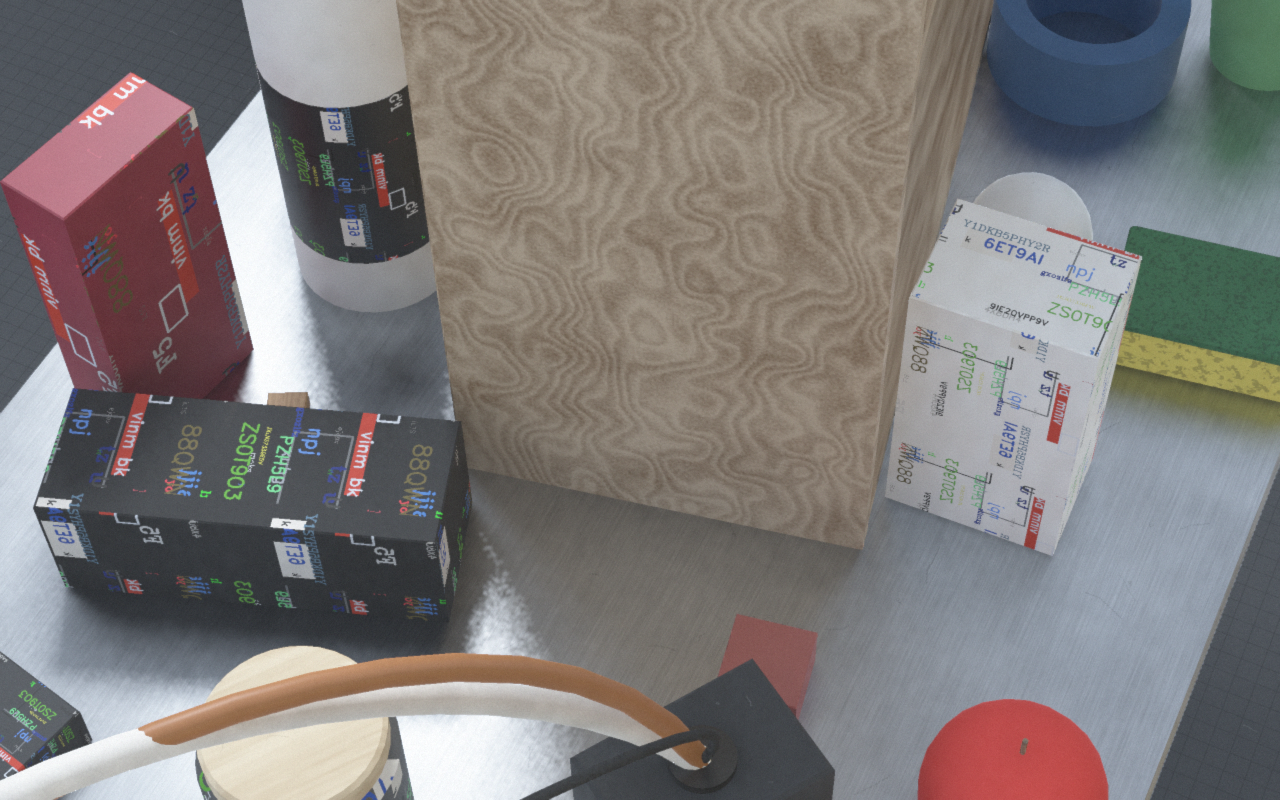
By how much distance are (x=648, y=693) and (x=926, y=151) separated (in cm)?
36.5

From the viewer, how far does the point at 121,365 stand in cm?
110.1

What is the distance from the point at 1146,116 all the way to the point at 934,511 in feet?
0.993

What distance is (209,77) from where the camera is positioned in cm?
217.6

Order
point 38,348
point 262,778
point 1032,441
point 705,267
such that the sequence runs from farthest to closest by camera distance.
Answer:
point 38,348
point 1032,441
point 705,267
point 262,778

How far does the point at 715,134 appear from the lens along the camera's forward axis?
90.7 centimetres

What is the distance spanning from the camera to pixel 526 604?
1100 mm

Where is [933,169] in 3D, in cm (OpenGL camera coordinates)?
(16.0, 12.6, -124.7)

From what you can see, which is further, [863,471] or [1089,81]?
[1089,81]

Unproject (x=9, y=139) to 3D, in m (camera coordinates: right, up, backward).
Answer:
(-0.590, 0.244, -2.132)

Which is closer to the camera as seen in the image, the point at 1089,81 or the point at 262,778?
the point at 262,778

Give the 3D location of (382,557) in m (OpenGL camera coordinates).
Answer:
(-0.119, -0.073, -1.053)

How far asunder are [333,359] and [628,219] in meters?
0.282

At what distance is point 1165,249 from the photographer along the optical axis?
1.180 metres

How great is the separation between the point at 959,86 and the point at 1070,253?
287 mm

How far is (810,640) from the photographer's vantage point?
105.5cm

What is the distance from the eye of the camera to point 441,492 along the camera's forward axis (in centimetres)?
105.5

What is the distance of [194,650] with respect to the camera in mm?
1088

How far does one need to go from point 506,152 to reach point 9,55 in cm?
138.5

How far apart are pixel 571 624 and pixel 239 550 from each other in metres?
0.161

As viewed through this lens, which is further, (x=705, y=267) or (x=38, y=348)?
(x=38, y=348)

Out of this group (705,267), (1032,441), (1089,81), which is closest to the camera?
(705,267)

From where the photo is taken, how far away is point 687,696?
38.01 inches
